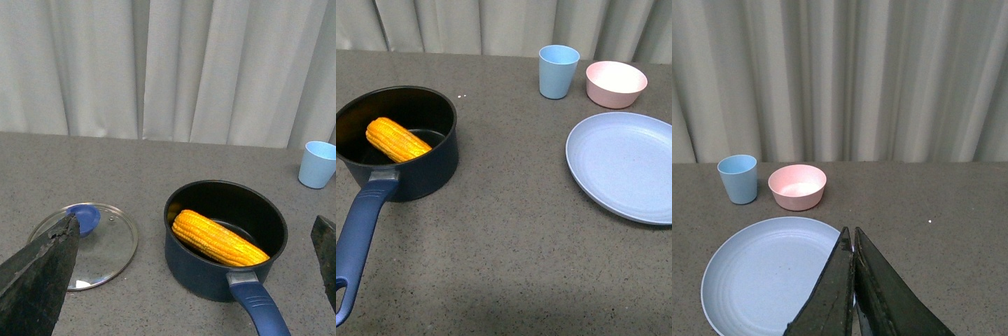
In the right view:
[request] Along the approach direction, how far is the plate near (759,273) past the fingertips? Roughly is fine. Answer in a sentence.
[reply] The plate near (759,273) is 206 millimetres ahead.
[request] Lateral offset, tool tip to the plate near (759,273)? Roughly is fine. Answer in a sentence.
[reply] That's 101 millimetres to the left.
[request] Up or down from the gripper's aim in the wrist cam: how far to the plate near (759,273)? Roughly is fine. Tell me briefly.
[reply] Should be 270 millimetres down.
